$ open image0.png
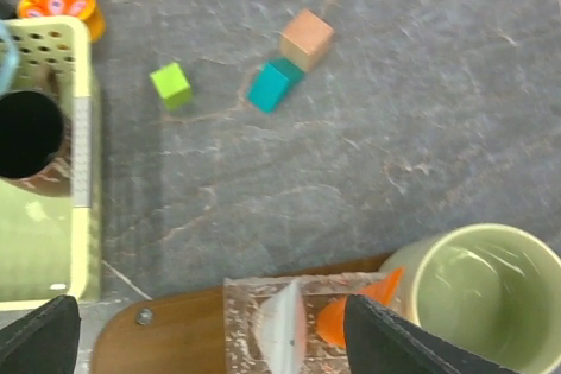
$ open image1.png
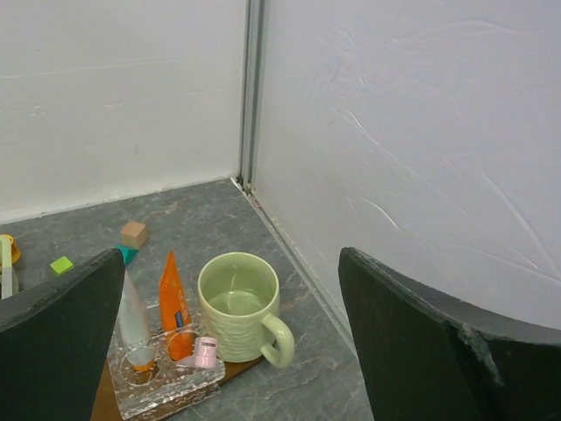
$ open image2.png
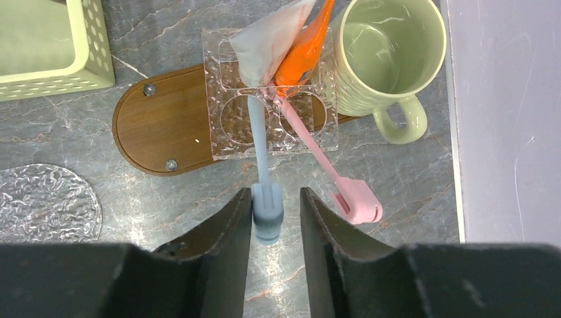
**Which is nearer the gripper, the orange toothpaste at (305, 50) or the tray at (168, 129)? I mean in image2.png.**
The orange toothpaste is nearest.

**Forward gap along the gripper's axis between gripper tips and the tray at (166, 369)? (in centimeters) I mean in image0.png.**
Approx. 8.4 centimetres.

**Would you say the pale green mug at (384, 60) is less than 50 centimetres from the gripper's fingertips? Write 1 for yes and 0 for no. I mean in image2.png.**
1

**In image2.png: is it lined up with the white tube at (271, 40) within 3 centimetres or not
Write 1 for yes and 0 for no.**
0

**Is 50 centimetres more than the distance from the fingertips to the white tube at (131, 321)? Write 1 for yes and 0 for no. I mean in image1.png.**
1

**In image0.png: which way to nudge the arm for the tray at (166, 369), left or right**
Left, I think.

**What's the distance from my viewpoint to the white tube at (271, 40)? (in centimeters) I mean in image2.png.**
About 15.4 centimetres from the camera.

